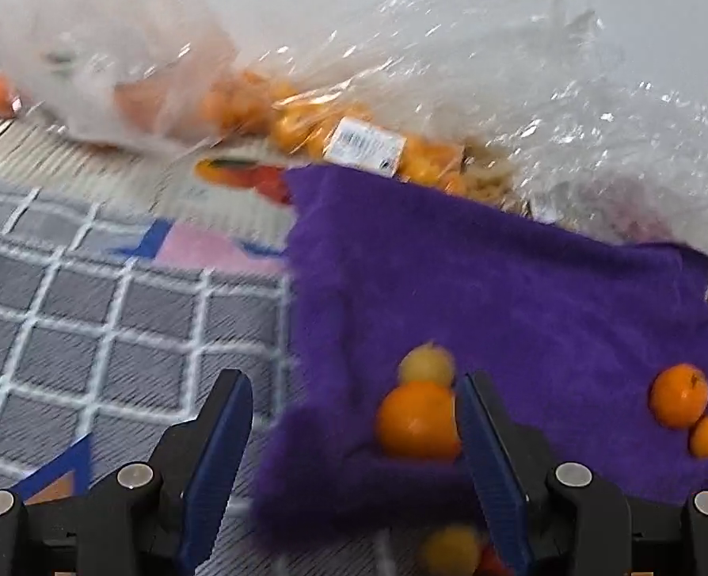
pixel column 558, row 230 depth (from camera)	34.8cm.
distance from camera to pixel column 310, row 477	15.5cm.
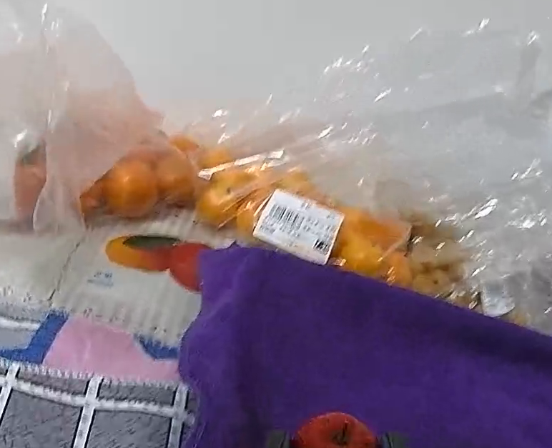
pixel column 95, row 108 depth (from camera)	23.0cm.
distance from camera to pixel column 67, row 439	15.4cm.
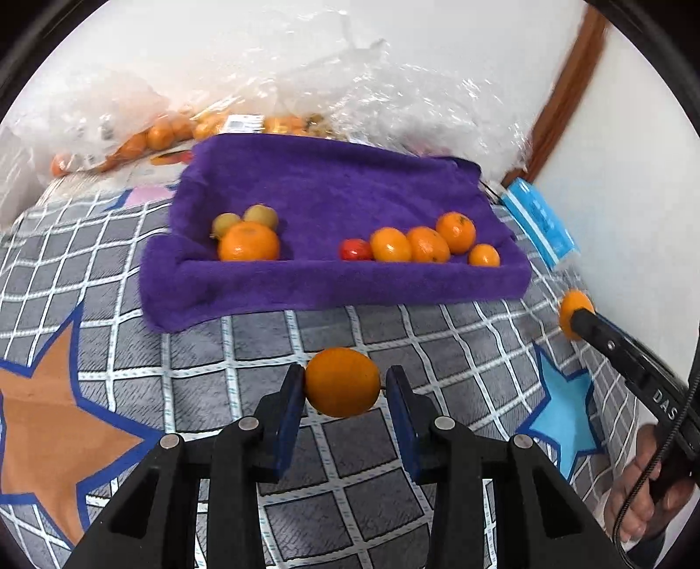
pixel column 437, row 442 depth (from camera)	7.0cm.
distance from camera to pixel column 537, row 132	43.4cm.
